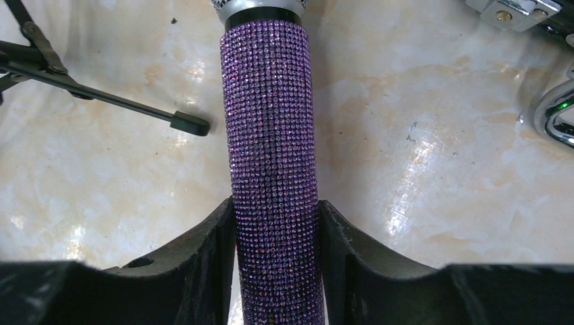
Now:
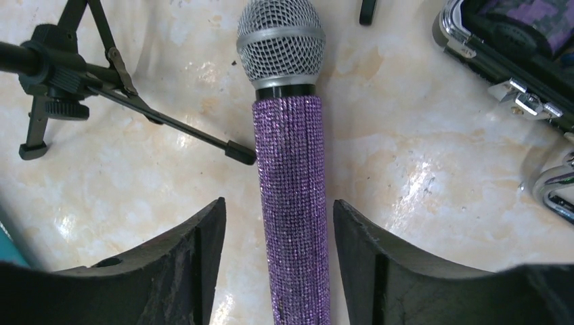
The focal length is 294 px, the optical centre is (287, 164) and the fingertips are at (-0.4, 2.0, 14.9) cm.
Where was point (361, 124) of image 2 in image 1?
[323, 72]
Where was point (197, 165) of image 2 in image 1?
[151, 144]
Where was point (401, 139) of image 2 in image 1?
[372, 82]
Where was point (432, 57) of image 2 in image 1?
out of view
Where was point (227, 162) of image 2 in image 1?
[182, 137]
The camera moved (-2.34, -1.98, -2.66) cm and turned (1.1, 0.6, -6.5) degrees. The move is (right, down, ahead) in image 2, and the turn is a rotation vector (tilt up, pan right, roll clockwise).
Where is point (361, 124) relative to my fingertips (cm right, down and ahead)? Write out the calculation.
Same point in image 1: (323, 72)
Lens distortion: small
With the camera's turn undone = (323, 72) rotated by (-1.1, -0.6, 6.5) degrees = (329, 83)
Disparity in y = 83 - 124 = -41 px
Pixels from centre = 83 - 164 = -81 px
Depth = (focal length * move down - pixels from centre * move ahead) / disparity = (294 * (-1.98) - (-81) * (-2.66)) / (-41) = (-582.12 - 215.46) / (-41) = -797.58 / (-41) = 19.5 cm
Right of the camera = (x - centre x) * depth / focal length = (361 - 287) * 19.5 / 294 = 4.9 cm
Down from the camera = (y - centre y) * depth / focal length = (124 - 164) * 19.5 / 294 = -2.7 cm
From the fingertips = (right, down, depth) - fingertips = (4.9, -2.7, 19.5) - (-0.4, 2.0, 14.9) = (5.3, -4.7, 4.6) cm
If I closed now, would that point be between the fingertips? no
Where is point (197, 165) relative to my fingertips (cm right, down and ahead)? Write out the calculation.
Same point in image 1: (151, 144)
Lens distortion: small
With the camera's turn undone = (151, 144) rotated by (-1.1, -0.6, 6.5) degrees = (150, 134)
Disparity in x = 150 - 197 = -47 px
Pixels from centre = 150 - 287 = -137 px
Depth = (focal length * move right - pixels from centre * move ahead) / disparity = (294 * (-2.34) - (-137) * (-2.66)) / (-47) = (-687.96 - 364.42) / (-47) = -1052.38 / (-47) = 22.4 cm
Right of the camera = (x - centre x) * depth / focal length = (197 - 287) * 22.4 / 294 = -6.9 cm
Down from the camera = (y - centre y) * depth / focal length = (165 - 164) * 22.4 / 294 = 0.1 cm
From the fingertips = (right, down, depth) - fingertips = (-6.9, 0.1, 22.4) - (-0.4, 2.0, 14.9) = (-6.5, -1.9, 7.5) cm
If I closed now, would that point be between the fingertips? no
